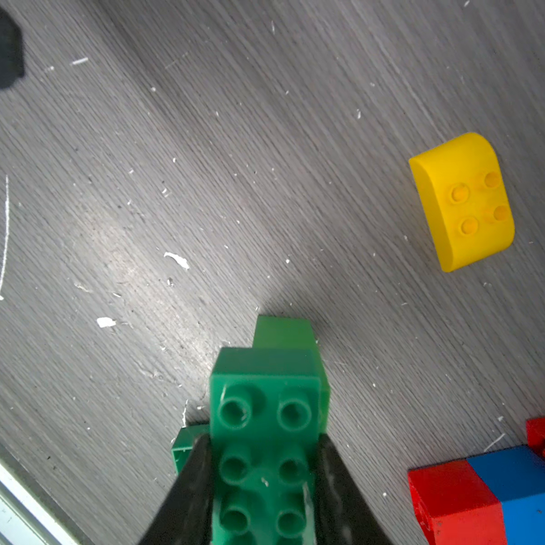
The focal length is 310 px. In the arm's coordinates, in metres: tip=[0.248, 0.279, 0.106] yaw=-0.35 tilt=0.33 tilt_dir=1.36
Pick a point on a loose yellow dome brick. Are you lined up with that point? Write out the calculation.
Loose yellow dome brick: pixel (463, 200)
Spot straight below the gripper: (271, 448)
Gap right in the image ~ 0.091 m
Gap up in the image ~ 0.078 m
Image right, in the arm's axes = (cos(yaw), sin(yaw)) = (cos(-0.35), sin(-0.35)) = (0.939, -0.343)
Image up, in the arm's axes = (-sin(yaw), cos(yaw)) = (0.343, 0.939)
Move = gap right * image right + gap up * image up = 0.091 * (0.939, -0.343) + 0.078 * (0.343, 0.939) = (0.112, 0.042) m
New position = tip + move = (0.248, 0.279) + (0.112, 0.042) = (0.360, 0.321) m
Length of the move = sqrt(0.112**2 + 0.042**2) = 0.120 m
Lined up (within 0.02 m)? 0.120 >= 0.02, so no
